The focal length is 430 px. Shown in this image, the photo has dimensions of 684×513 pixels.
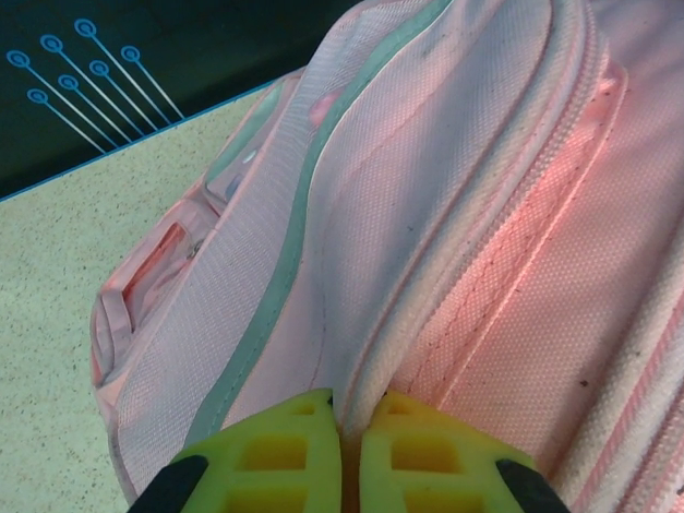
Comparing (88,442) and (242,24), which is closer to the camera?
(88,442)

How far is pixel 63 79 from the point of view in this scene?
0.436 m

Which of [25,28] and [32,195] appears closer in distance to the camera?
[25,28]

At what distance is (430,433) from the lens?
7.0cm

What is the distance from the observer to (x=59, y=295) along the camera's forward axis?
44.5 cm

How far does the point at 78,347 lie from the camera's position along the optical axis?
16.31 inches

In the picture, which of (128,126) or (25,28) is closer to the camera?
(25,28)

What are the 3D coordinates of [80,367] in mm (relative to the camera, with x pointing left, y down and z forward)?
(251, 106, 405)

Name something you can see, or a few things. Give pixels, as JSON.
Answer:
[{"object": "bag", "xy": [432, 213]}]

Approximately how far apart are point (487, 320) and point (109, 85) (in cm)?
49.9

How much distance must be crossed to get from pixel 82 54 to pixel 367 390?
48.6cm

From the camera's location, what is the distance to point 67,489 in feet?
1.188

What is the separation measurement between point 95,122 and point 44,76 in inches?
2.72

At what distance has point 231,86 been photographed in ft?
1.640

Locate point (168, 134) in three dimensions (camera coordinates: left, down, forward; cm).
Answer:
(20.3, -14.2, 49.5)

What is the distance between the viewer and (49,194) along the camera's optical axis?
507mm

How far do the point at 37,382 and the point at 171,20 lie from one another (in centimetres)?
37.8

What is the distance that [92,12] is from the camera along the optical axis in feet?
1.282
